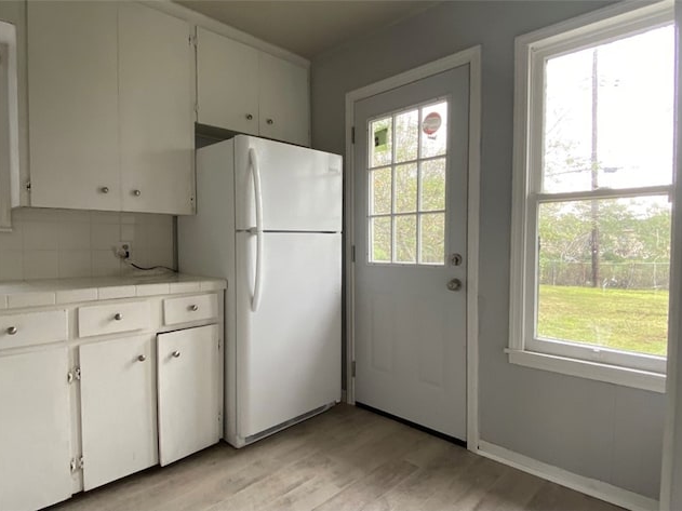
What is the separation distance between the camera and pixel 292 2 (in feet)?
7.09

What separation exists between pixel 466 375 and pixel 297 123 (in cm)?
198

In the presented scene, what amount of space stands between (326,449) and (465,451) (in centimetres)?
73

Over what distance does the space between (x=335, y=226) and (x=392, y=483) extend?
56.1 inches

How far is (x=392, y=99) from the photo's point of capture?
236cm

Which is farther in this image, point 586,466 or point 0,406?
point 586,466

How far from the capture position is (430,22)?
2.18 meters

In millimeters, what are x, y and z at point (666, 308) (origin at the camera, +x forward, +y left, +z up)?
(1550, -1290, -210)

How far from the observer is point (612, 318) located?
1684 mm

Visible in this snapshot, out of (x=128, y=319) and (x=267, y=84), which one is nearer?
(x=128, y=319)

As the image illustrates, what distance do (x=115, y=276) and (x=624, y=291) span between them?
2580 mm

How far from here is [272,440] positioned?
218 centimetres

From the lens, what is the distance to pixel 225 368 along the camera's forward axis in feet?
7.01

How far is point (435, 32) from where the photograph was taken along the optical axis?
217cm

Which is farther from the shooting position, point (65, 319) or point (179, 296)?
point (179, 296)

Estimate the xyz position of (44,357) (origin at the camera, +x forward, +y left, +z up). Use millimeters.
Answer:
(1541, 1170, -402)

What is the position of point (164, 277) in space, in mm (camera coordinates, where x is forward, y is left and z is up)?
(2225, 1004, -123)

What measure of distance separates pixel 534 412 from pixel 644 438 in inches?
16.4

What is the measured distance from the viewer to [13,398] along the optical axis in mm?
1476

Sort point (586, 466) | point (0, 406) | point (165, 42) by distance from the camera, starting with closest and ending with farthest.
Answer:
1. point (0, 406)
2. point (586, 466)
3. point (165, 42)

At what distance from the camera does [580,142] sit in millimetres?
1750

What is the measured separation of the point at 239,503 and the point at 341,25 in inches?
103

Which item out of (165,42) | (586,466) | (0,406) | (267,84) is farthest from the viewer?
(267,84)
